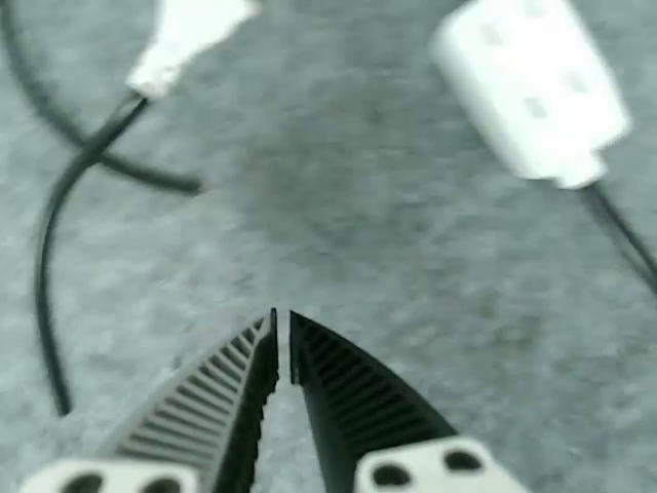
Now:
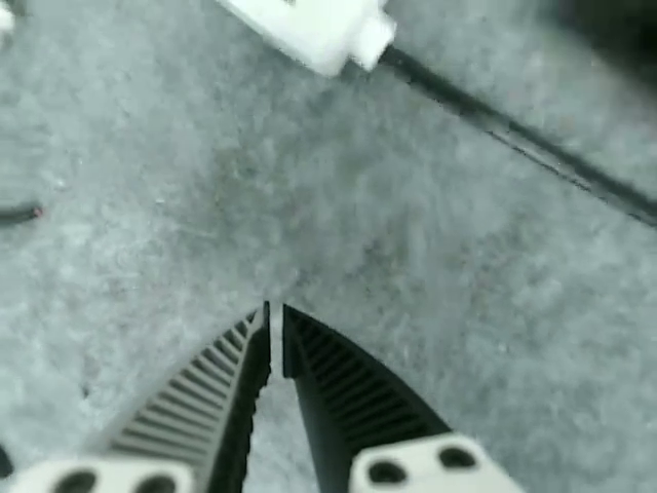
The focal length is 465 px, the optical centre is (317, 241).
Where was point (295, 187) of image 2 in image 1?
[452, 255]
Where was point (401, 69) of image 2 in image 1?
[586, 198]
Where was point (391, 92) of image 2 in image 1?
[569, 213]
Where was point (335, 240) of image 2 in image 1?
[465, 311]
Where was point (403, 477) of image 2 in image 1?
on the gripper
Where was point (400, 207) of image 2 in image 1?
[531, 306]
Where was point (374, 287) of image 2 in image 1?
[480, 360]
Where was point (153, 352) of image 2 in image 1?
hidden
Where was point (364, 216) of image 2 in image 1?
[499, 301]
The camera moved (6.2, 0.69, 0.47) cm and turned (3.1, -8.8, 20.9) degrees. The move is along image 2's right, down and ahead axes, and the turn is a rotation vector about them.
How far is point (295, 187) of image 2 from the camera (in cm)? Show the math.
In image 1: (452, 255)
Lens distortion: small
Corrected for the turn = (452, 255) rotated by (-3.1, 8.8, -20.9) degrees = (533, 216)
Shift in x = 533 - 295 = 238 px
Pixels from centre = 533 - 317 = 216 px
Depth = (focal length × move right - pixels from centre × move ahead) / shift = (465 × 6.2 - 216 × 0.47) / 238 = (2883 - 101.52) / 238 = 2781.48 / 238 = 11.7 cm
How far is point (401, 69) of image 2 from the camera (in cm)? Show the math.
In image 1: (586, 198)
Lens distortion: small
Corrected for the turn = (586, 198) rotated by (-3.1, 8.8, -20.9) degrees = (653, 104)
Shift in x = 653 - 401 = 252 px
Pixels from centre = 653 - 317 = 336 px
Depth = (focal length × move right - pixels from centre × move ahead) / shift = (465 × 6.2 - 336 × 0.47) / 252 = (2883 - 157.92) / 252 = 2725.08 / 252 = 10.8 cm
